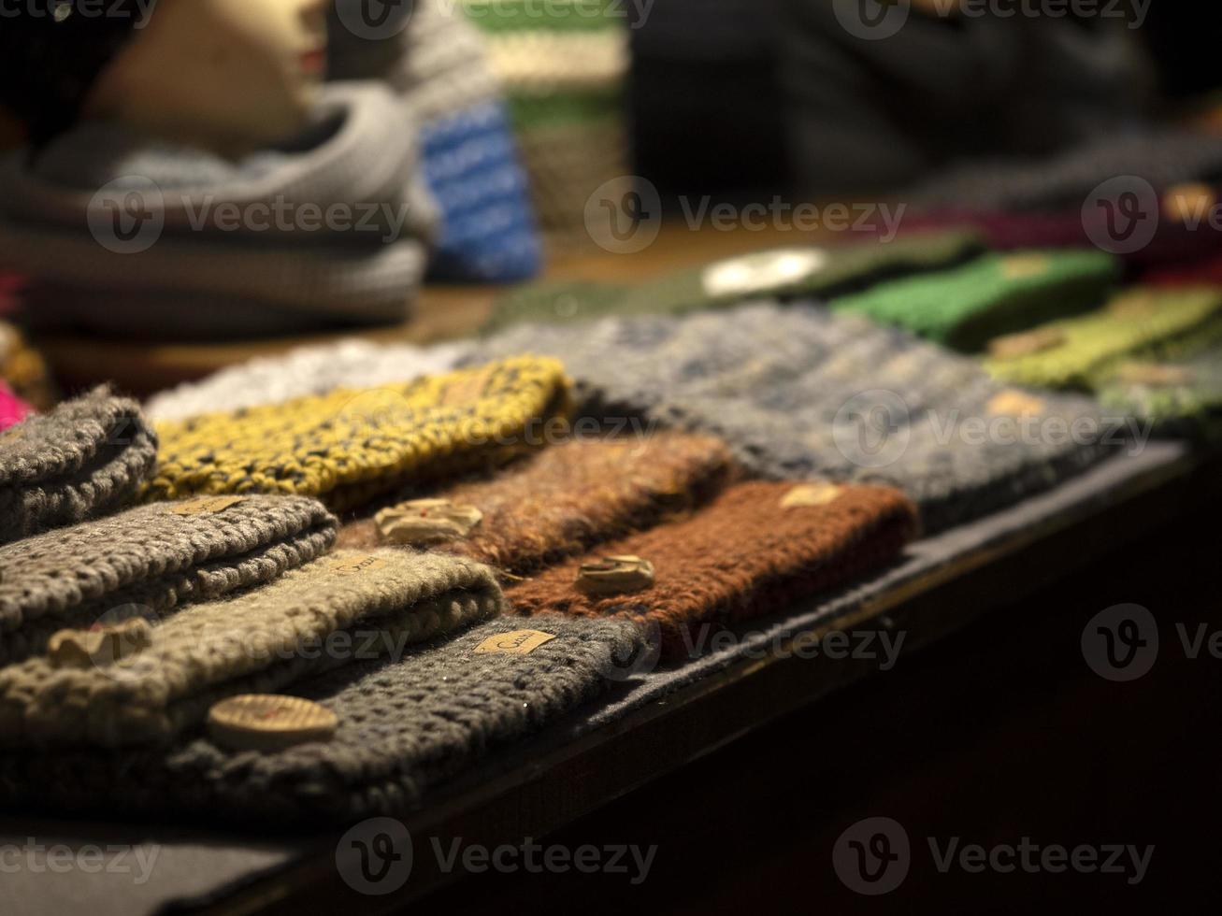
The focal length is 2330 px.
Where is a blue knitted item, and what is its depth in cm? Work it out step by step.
Position in the image: (479, 199)
Opposite edges: (464, 111), (495, 282)
Apparent span = sqrt((495 - 464)**2 + (282 - 111)**2) = 174 px
Physical span ~ 8.5 cm
Depth = focal length * physical span / apparent span = 2330 * 8.5 / 174 = 113.8 cm
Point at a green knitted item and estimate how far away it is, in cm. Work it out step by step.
Position in the image: (740, 279)
Opposite edges: (488, 322), (979, 246)
Apparent span = sqrt((979 - 488)**2 + (322 - 246)**2) = 497 px
Physical span ~ 21.9 cm
Depth = focal length * physical span / apparent span = 2330 * 21.9 / 497 = 102.7 cm
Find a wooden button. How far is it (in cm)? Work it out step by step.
Position in the image: (269, 722)
Opposite edges: (208, 723), (338, 722)
Apparent span = sqrt((338 - 208)**2 + (723 - 722)**2) = 130 px
Physical span ~ 3.6 cm
Depth = focal length * physical span / apparent span = 2330 * 3.6 / 130 = 64.5 cm
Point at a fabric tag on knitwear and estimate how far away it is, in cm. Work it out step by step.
Position in the image: (514, 642)
Opposite edges: (474, 650), (555, 636)
Apparent span = sqrt((555 - 474)**2 + (650 - 636)**2) = 82 px
Physical span ~ 2.4 cm
Depth = focal length * physical span / apparent span = 2330 * 2.4 / 82 = 68.2 cm
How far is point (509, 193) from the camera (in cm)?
115.4
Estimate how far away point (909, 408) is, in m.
0.926
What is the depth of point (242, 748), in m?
0.632
